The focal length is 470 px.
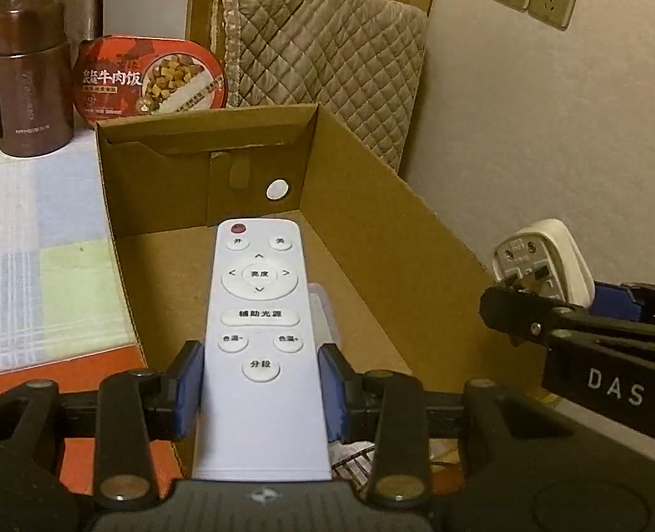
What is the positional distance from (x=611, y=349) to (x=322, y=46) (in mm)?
702

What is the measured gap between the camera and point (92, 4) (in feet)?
3.69

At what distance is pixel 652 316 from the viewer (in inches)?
6.88

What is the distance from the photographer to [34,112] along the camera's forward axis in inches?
18.14

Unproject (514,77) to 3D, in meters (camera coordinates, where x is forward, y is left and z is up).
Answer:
(0.752, -0.345, 0.329)

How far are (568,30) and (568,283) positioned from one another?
664 mm

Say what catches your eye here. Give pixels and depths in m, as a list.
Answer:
- brown canister (28, 75): 0.431 m
- long white remote (261, 344): 0.139 m
- red meal pack (151, 75): 0.533 m
- open cardboard box (375, 209): 0.389 m

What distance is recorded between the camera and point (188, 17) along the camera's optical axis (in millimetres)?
615

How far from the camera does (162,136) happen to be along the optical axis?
37.1cm

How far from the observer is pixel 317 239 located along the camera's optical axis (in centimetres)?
48.7

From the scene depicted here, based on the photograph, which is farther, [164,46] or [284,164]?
[164,46]

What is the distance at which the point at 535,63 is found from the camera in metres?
0.71

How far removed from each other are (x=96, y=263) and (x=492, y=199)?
2.395ft

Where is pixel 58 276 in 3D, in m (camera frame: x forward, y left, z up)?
(0.374, 0.240, -0.012)

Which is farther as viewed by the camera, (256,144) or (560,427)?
(256,144)

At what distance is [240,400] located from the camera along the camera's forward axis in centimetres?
12.2

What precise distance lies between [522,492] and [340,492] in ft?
0.09

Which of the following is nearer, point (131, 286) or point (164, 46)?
point (131, 286)
